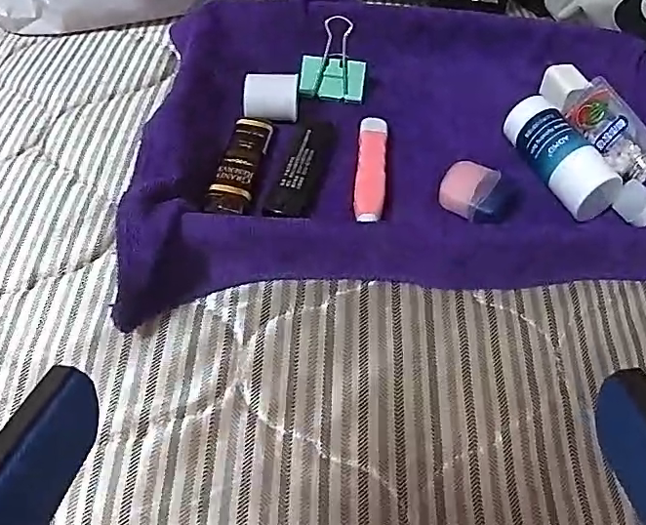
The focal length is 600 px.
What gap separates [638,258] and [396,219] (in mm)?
133

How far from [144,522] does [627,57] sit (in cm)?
43.0

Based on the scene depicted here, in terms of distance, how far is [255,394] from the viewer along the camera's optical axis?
260 millimetres

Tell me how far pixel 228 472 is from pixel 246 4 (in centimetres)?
30.6

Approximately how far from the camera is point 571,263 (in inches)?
11.31

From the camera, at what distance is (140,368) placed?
0.265 metres

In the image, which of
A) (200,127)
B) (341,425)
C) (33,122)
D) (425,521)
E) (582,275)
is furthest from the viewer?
(33,122)

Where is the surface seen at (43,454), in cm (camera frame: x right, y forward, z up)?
(-4.6, 8.9, -3.3)

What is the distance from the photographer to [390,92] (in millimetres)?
385

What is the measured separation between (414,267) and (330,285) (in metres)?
0.043

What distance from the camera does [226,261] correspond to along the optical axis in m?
0.283

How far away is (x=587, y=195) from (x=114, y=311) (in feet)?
0.802

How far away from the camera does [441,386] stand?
0.871 ft

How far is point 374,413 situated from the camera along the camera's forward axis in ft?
0.841

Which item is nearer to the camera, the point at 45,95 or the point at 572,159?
the point at 572,159

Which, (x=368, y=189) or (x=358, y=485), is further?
(x=368, y=189)

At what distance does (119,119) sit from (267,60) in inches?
4.24

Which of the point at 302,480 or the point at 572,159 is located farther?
the point at 572,159

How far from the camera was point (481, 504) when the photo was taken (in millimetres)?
230

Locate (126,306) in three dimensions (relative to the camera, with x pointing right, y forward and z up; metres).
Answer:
(-0.086, 0.254, -0.021)

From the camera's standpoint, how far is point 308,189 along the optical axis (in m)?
0.315

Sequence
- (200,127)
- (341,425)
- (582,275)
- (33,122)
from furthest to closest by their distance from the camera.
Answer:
(33,122) → (200,127) → (582,275) → (341,425)

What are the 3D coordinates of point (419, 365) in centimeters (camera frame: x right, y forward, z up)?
(4.4, 27.2, -4.8)
